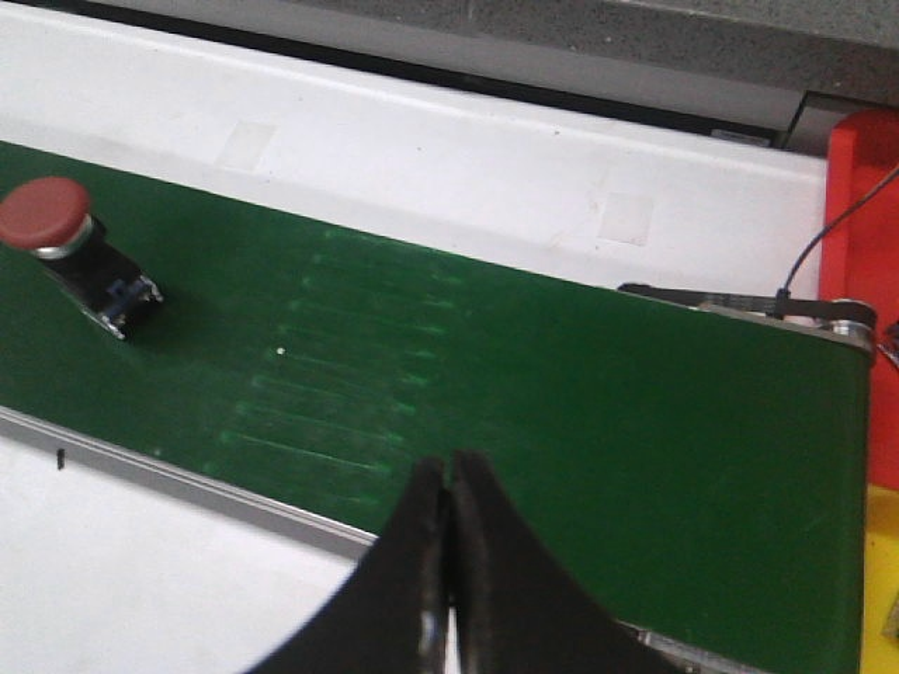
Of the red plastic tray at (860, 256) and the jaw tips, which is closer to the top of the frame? The red plastic tray at (860, 256) is nearer the top of the frame than the jaw tips.
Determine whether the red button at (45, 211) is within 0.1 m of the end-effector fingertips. No.
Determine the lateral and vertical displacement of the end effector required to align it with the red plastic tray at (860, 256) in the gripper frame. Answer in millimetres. It's 243 mm right and 39 mm down.
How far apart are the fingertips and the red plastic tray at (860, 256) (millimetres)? About 394 mm straight-line.
